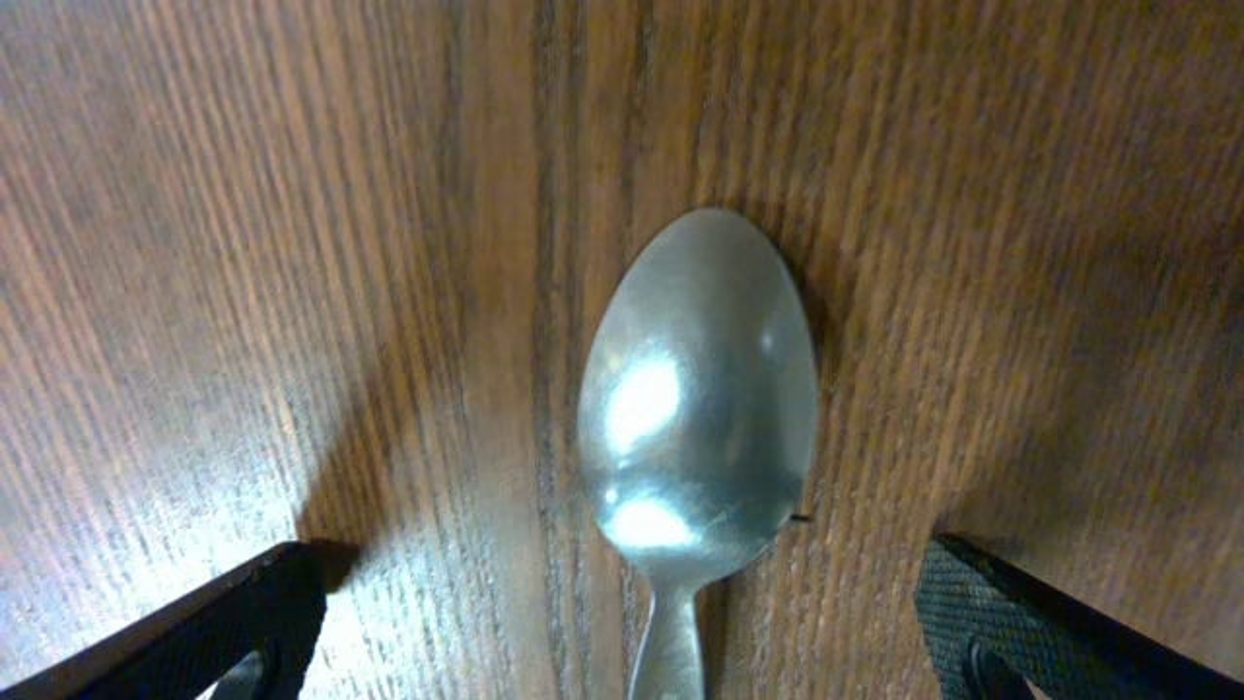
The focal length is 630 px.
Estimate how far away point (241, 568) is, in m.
0.082
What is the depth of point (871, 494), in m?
0.092
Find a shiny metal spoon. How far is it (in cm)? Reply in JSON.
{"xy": [696, 397], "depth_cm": 7.5}
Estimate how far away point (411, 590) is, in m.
0.099
